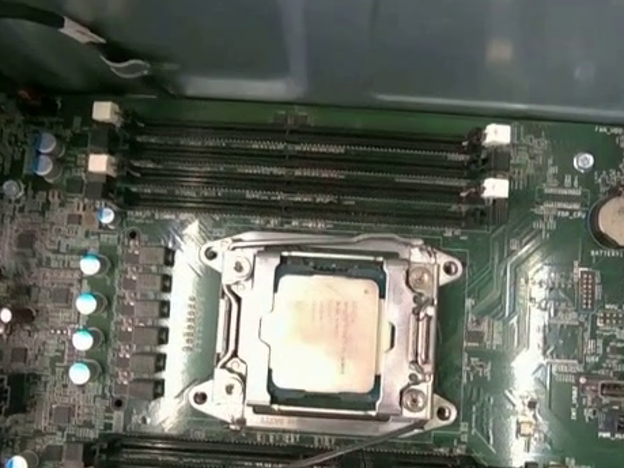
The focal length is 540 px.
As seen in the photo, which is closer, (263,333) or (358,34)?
(358,34)

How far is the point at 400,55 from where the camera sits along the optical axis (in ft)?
0.595

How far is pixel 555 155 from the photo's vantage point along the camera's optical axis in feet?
0.710

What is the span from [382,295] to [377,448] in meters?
0.058

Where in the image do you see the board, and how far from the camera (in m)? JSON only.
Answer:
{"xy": [551, 280], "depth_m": 0.209}

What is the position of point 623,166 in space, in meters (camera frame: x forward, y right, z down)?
(0.215, 0.126, -0.027)

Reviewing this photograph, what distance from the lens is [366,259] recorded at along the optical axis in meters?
0.206

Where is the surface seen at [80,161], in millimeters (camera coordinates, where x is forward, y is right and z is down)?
(222, -93, -29)

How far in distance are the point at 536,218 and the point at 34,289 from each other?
0.659 feet

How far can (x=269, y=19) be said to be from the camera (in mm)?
170

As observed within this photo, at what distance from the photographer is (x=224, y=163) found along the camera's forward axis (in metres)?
0.218

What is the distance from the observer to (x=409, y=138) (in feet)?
0.707

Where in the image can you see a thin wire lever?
[321,459]

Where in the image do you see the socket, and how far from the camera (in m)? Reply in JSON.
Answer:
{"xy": [435, 410], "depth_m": 0.201}

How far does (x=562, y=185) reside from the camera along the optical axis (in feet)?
0.704

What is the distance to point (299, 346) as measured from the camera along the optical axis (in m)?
0.201

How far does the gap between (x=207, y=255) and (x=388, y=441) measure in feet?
0.331

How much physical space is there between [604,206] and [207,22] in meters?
0.160

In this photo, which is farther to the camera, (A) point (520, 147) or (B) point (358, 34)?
(A) point (520, 147)
